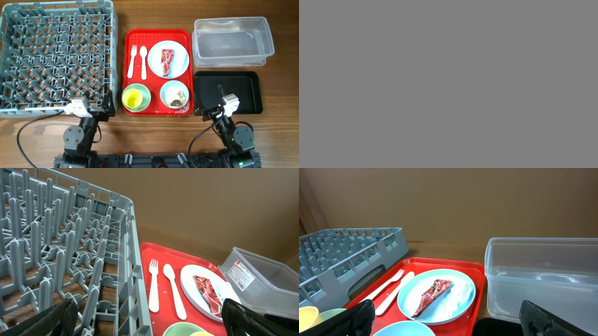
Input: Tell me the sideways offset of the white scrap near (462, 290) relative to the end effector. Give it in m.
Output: 0.036 right
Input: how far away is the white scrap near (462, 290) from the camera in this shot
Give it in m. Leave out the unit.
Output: 0.375
